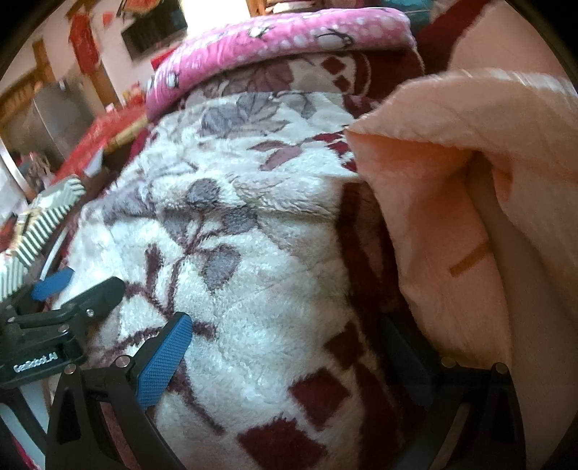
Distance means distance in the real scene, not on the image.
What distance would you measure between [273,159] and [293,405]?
17.7cm

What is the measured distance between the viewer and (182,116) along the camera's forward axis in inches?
11.41

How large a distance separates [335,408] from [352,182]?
0.388 feet

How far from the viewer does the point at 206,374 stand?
0.274ft

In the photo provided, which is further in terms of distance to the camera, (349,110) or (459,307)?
(349,110)

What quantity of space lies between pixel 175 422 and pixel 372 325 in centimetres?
10.7

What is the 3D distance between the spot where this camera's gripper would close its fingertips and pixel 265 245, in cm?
4.1

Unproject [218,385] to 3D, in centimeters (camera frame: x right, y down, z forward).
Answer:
(-2.9, 6.0, 8.1)

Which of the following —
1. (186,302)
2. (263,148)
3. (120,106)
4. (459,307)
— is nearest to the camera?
(459,307)

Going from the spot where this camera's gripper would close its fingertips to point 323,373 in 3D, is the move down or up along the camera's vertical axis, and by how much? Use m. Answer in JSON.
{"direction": "down", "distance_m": 0.018}

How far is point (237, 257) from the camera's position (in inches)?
4.63

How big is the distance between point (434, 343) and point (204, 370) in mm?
106

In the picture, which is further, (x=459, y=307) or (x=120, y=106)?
(x=120, y=106)

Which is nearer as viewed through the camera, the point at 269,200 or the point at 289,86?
the point at 269,200

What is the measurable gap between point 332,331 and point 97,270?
177 millimetres

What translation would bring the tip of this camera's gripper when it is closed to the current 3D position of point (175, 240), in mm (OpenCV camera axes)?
(-73, -42, 3)

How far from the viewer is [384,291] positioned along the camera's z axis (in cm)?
10.5

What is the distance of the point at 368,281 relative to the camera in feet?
0.347

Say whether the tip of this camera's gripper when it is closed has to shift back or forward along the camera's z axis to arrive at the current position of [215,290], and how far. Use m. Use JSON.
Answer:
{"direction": "back", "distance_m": 0.022}

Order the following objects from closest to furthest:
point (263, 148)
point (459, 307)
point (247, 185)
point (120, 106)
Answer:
point (459, 307)
point (247, 185)
point (263, 148)
point (120, 106)

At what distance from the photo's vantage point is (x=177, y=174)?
18.8 cm

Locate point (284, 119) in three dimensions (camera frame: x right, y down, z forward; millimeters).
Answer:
(-2, -162, 244)

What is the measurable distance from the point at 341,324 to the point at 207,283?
0.070 m

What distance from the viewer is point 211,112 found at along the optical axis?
0.261 m

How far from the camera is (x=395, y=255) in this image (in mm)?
105

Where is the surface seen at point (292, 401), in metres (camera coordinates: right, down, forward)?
(0.003, 0.065, 0.078)

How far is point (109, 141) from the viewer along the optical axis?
0.449 meters
